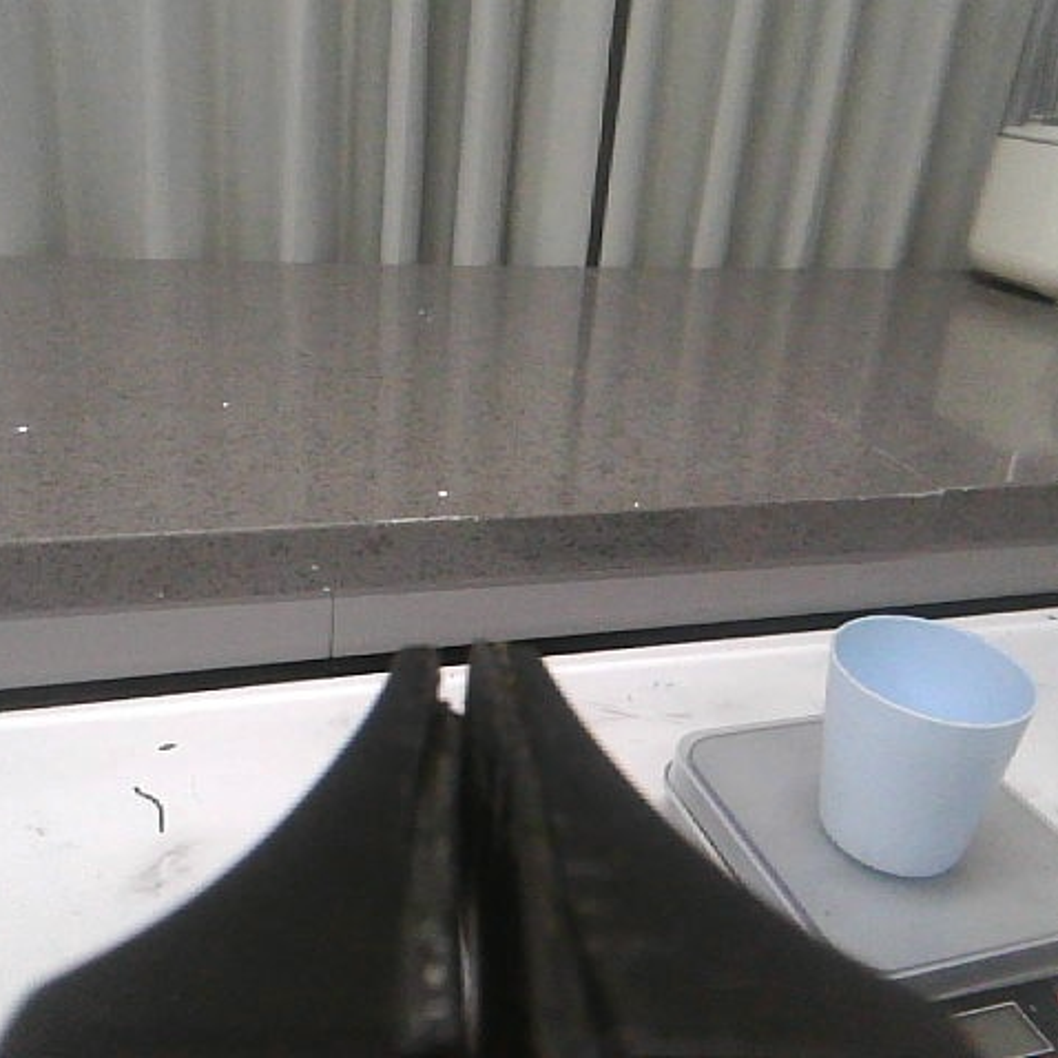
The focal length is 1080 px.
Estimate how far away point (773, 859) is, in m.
0.44
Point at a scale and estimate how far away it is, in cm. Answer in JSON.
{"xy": [1014, 937], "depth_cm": 41.3}
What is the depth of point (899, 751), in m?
0.40
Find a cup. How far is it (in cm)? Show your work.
Location: (886, 802)
Opposite edges: (893, 872), (942, 624)
Span in pixels = √((942 - 893)² + (872 - 624)²) = 253 px
Actual span ≈ 10.1 cm
Depth = focal length × actual span / span in pixels = 1080 × 10.1 / 253 = 43.1 cm
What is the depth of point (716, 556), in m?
0.64
